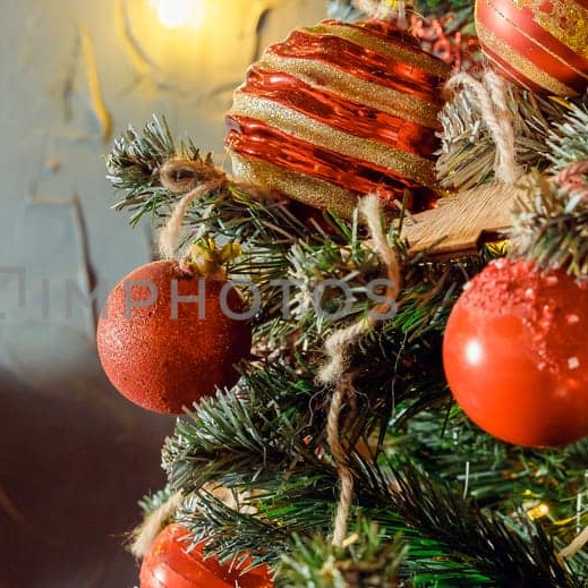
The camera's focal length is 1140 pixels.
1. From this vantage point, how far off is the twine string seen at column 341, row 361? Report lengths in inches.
14 in from the camera.
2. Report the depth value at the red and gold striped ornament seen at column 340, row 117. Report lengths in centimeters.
I'd estimate 37 cm.
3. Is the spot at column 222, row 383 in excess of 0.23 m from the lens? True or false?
true
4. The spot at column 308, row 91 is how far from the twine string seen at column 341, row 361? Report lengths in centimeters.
Roughly 9 cm.
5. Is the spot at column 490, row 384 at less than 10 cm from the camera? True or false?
false
